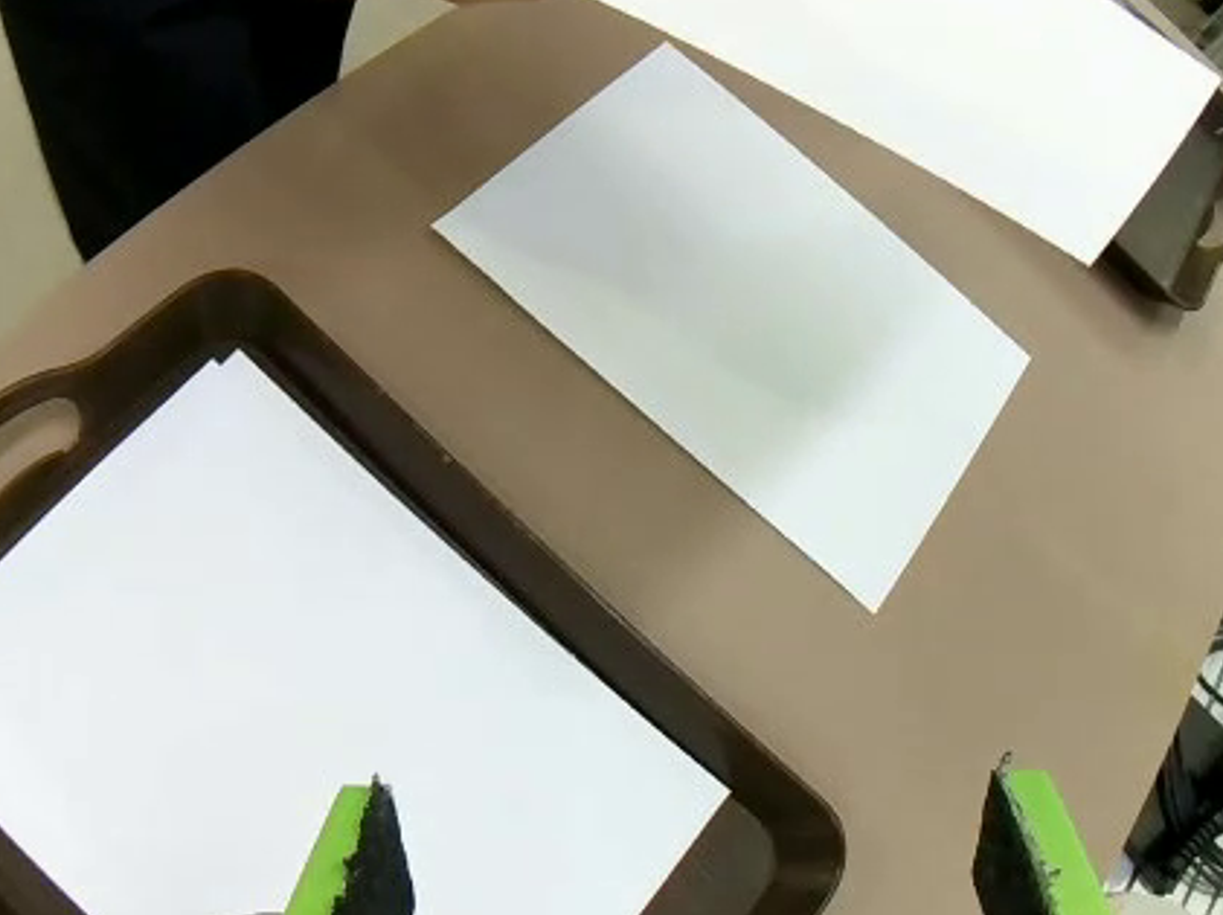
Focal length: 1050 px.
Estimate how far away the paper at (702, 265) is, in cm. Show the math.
Real span ≈ 29.1 cm
Endpoints: (551, 133), (951, 483)
Span in the image = sqrt((951 - 551)^2 + (483 - 133)^2) = 532 px
Distance = focal length * real span / span in the image = 1050 * 29.1 / 532 = 57.4 cm
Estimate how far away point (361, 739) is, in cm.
40.7
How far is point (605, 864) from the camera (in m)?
0.422
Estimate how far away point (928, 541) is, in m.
0.541
